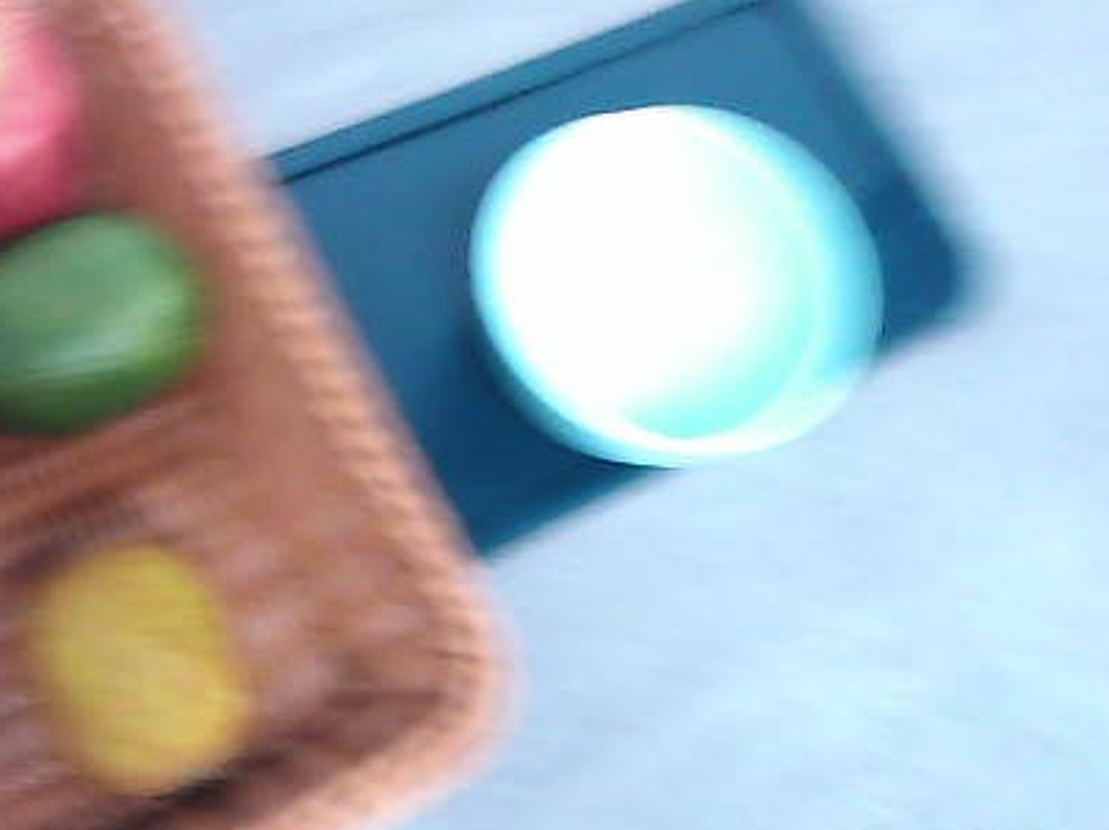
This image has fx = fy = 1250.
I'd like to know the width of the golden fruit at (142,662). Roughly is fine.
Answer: approx. 2 inches
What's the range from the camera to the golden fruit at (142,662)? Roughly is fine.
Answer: approx. 13 inches
